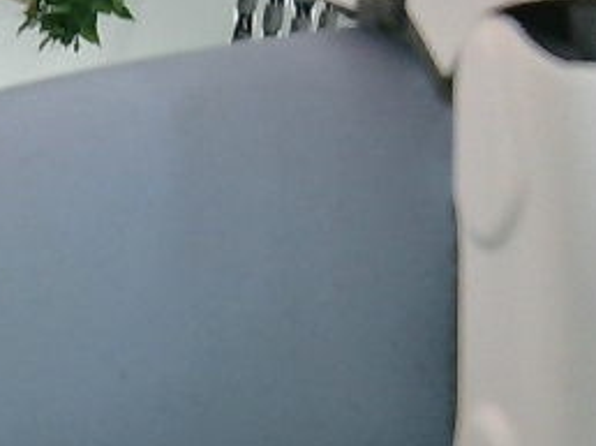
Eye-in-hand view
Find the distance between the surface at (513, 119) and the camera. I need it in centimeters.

I'd estimate 8.0 centimeters.

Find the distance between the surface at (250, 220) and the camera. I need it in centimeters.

I'd estimate 10.0 centimeters.

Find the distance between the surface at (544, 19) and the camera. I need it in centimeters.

I'd estimate 8.5 centimeters.

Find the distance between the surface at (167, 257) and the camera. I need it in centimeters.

I'd estimate 10.0 centimeters.

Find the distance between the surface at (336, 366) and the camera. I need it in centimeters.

I'd estimate 9.7 centimeters.

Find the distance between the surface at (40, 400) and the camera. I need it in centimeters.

I'd estimate 9.8 centimeters.

